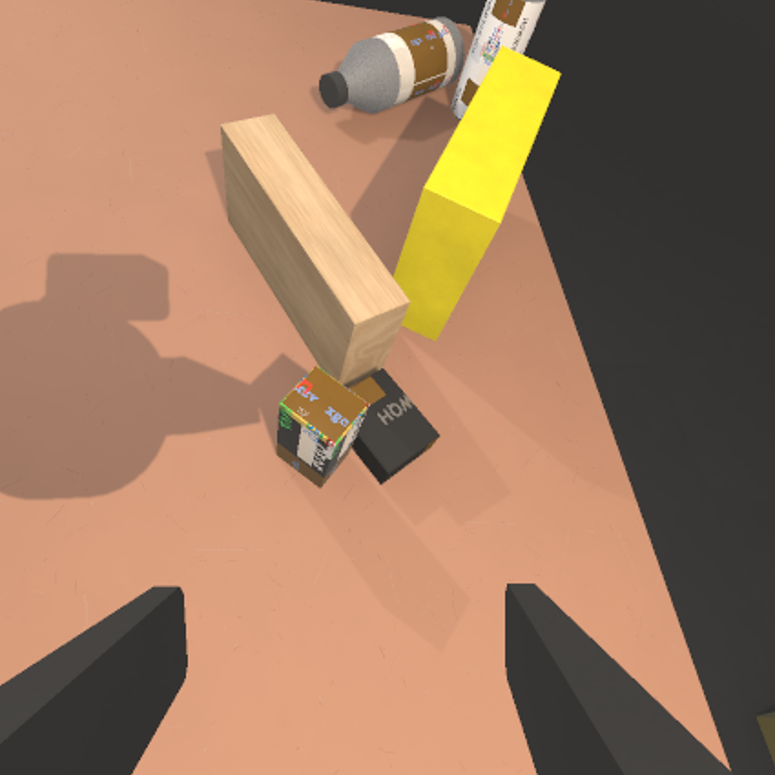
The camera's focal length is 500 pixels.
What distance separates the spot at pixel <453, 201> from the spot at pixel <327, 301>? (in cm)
10.1 centimeters
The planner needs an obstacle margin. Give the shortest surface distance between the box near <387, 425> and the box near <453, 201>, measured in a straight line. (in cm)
6.3 centimeters
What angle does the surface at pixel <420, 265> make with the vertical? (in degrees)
0 degrees
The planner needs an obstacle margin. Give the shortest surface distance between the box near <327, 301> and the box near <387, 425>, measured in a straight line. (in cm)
0.8 centimeters
